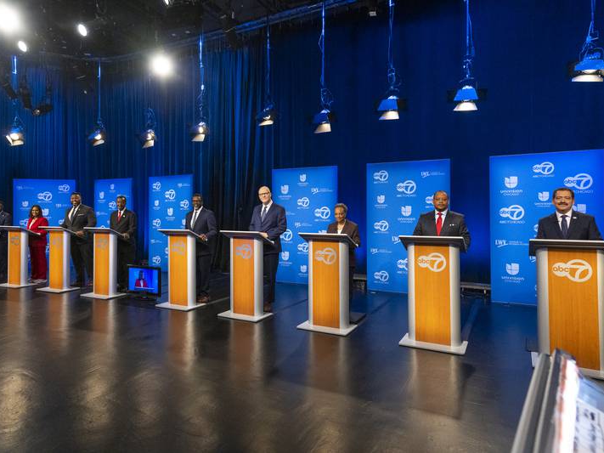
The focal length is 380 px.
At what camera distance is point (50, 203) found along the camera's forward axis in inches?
399

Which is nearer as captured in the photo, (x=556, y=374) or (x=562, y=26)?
(x=556, y=374)

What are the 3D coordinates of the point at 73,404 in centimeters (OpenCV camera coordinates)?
(-157, 122, 258)

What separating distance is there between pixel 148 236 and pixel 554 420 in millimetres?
10039

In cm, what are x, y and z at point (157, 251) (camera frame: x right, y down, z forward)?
(-354, 62, 926)

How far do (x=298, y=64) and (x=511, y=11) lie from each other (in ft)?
12.9

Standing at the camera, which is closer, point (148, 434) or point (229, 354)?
point (148, 434)

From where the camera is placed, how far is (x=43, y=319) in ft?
15.5

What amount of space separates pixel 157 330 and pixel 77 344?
0.82m

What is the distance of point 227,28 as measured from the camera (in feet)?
25.3

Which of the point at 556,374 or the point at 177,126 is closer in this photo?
the point at 556,374

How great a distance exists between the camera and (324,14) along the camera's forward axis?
296 inches

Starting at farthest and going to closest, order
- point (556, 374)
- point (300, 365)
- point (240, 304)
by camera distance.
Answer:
1. point (240, 304)
2. point (300, 365)
3. point (556, 374)

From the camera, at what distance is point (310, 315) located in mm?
4470

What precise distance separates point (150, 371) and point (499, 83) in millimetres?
6692

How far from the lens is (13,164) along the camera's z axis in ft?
34.1

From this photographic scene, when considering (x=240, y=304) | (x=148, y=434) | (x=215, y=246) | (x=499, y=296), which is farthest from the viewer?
(x=215, y=246)

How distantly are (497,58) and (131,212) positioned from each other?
6758mm

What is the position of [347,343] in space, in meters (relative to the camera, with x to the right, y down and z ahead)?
(0.47, 1.21, 3.97)

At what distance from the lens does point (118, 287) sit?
656 cm

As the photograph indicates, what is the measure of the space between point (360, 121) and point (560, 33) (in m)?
3.36

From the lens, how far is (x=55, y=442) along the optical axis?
7.01 feet

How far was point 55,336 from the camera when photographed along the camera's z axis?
4072 millimetres
